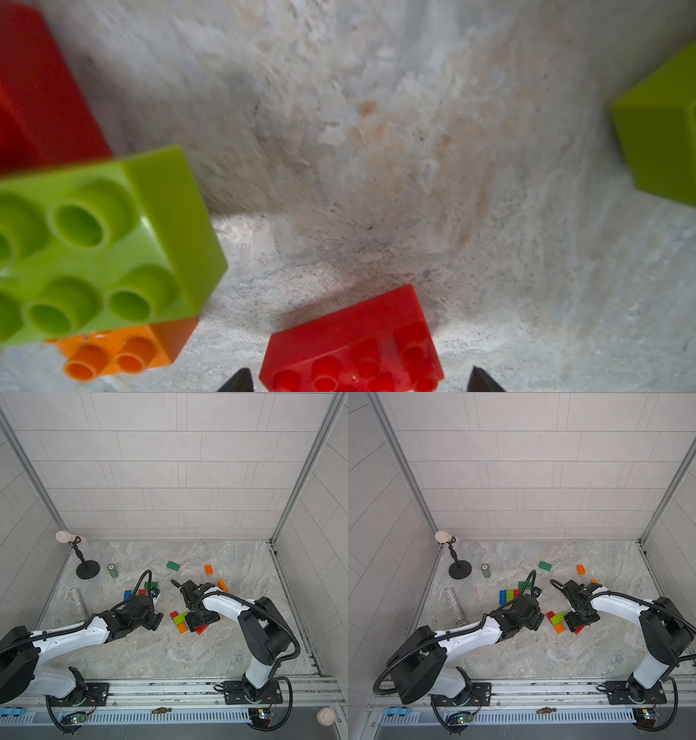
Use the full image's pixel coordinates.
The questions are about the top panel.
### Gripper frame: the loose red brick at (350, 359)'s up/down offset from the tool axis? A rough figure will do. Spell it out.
Up one centimetre

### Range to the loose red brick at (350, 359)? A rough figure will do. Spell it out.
Nine centimetres

